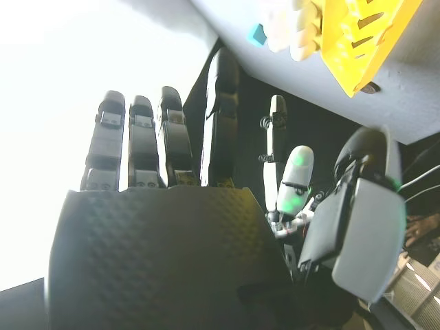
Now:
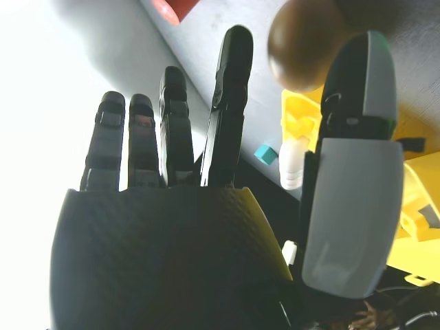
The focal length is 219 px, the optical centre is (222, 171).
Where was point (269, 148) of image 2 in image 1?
[259, 25]
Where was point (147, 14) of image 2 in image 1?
out of view
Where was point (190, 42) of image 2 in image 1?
out of view
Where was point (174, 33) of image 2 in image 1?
out of view
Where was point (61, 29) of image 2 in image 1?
out of view
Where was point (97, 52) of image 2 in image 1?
out of view
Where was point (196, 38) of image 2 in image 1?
out of view
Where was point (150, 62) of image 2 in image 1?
out of view
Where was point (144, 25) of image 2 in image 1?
out of view
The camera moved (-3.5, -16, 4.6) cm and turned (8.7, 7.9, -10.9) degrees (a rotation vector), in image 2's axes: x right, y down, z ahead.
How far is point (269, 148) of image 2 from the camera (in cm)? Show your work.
In image 1: (259, 25)
Lens distortion: small
Without the rotation = (259, 25) rotated by (-8.7, -7.9, 10.9) degrees = (248, 77)
Disparity in y = 77 - 148 = -71 px
Pixels from centre = 77 - 171 = -94 px
Depth = (focal length * move down - pixels from centre * move ahead) / disparity = (219 * (-16) - (-94) * 4.6) / (-71) = (-3504 - (-432.4)) / (-71) = -3071.6 / (-71) = 43.3 cm
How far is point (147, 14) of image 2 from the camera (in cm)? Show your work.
In image 1: out of view, so can't triangulate
Estimated depth ~ 29.3 cm
